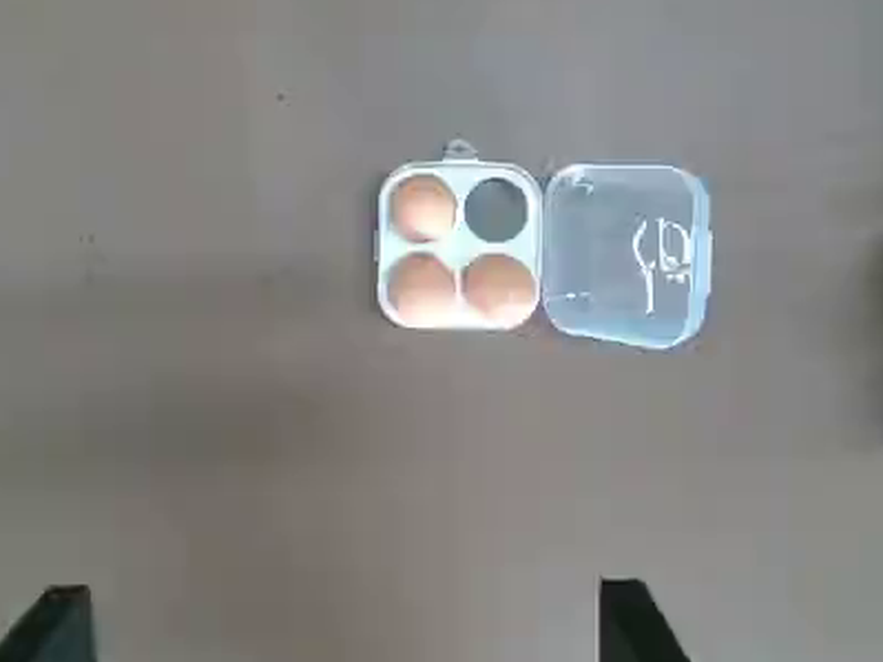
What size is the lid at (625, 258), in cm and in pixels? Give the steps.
Actual size ~ 10.4 cm
Endpoints: (622, 343), (630, 163)
Size in the image = sqrt((630 - 622)**2 + (343 - 163)**2) = 180 px
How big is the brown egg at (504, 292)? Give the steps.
Actual size ~ 4.8 cm
Endpoints: (473, 261), (528, 316)
Size in the image = sqrt((528 - 473)**2 + (316 - 261)**2) = 78 px
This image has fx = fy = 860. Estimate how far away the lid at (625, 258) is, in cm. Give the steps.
Distance from the camera = focal length * actual size / size in the image = 860 * 10.4 / 180 = 49.7 cm
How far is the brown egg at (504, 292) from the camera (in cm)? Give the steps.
Distance from the camera = focal length * actual size / size in the image = 860 * 4.8 / 78 = 52.9 cm
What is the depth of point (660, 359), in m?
0.580
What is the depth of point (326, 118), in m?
0.557
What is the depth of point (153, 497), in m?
0.582
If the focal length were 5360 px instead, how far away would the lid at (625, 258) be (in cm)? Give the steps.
Distance from the camera = focal length * actual size / size in the image = 5360 * 10.4 / 180 = 309.7 cm
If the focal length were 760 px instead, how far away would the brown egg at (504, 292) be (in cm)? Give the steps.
Distance from the camera = focal length * actual size / size in the image = 760 * 4.8 / 78 = 46.8 cm
